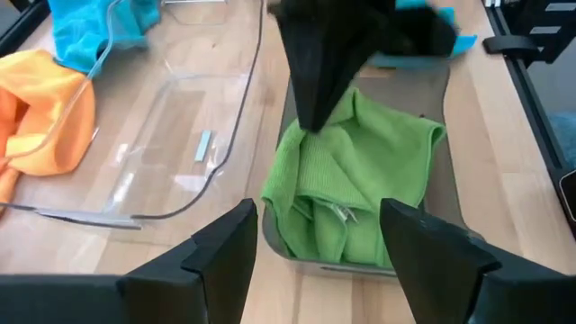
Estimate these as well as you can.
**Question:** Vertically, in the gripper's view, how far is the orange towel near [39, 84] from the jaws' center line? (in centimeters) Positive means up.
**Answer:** 3.0

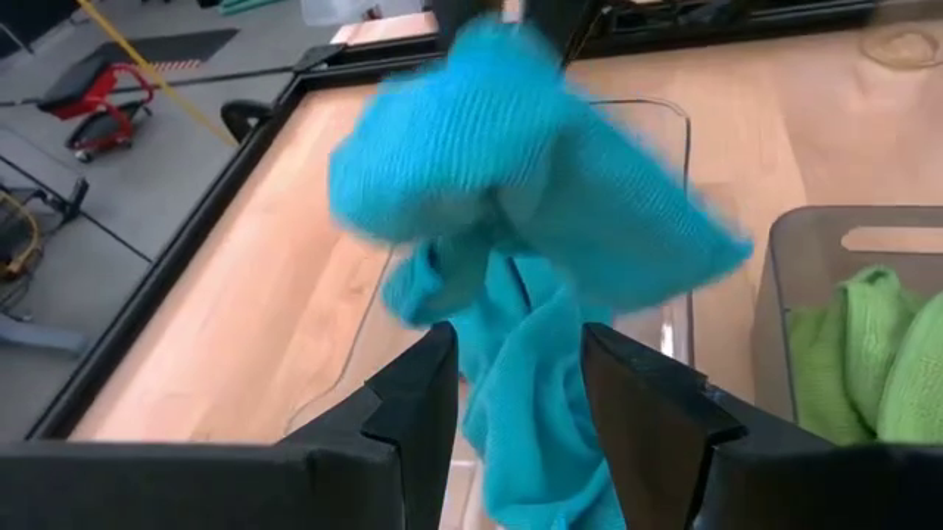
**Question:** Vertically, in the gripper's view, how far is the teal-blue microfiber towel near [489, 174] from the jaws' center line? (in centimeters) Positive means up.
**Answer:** 3.8

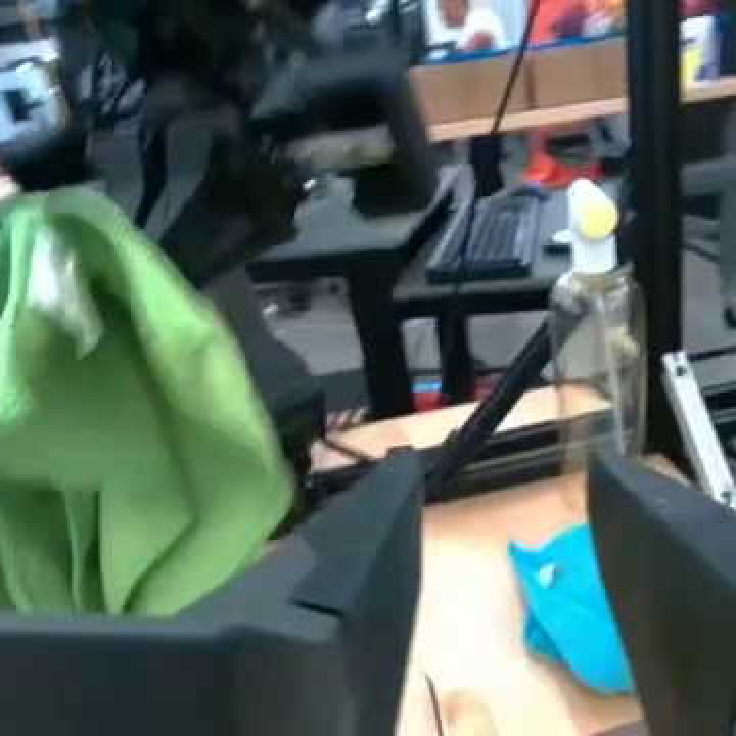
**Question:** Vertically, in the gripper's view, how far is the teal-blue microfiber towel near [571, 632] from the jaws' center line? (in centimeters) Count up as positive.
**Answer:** -24.8

